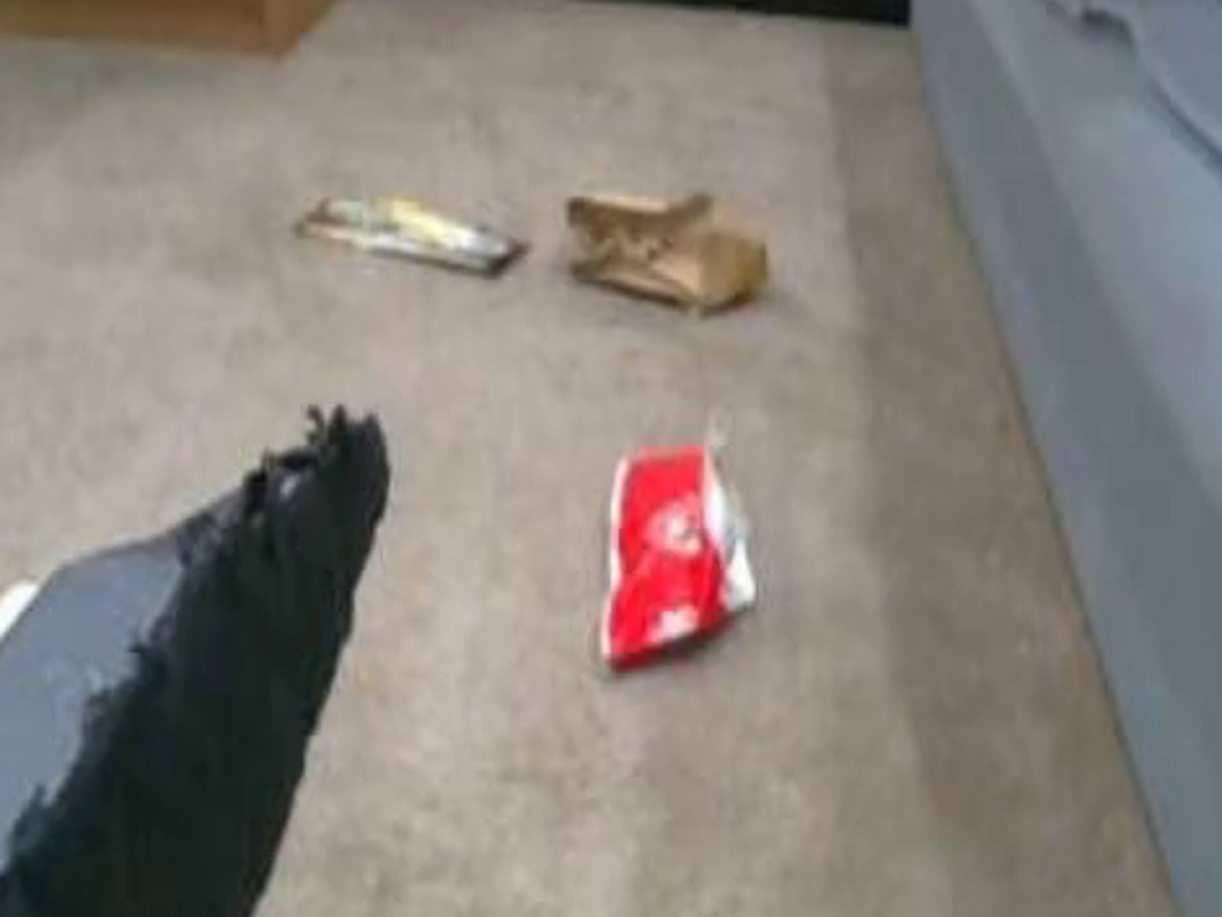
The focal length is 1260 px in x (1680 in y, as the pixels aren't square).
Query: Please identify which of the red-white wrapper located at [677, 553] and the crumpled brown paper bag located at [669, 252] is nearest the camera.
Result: the red-white wrapper
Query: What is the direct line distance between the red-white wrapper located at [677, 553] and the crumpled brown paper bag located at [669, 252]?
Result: 37.3cm
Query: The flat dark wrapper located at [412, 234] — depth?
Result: 118.3cm
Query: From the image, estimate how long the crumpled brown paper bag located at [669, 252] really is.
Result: 17.6cm
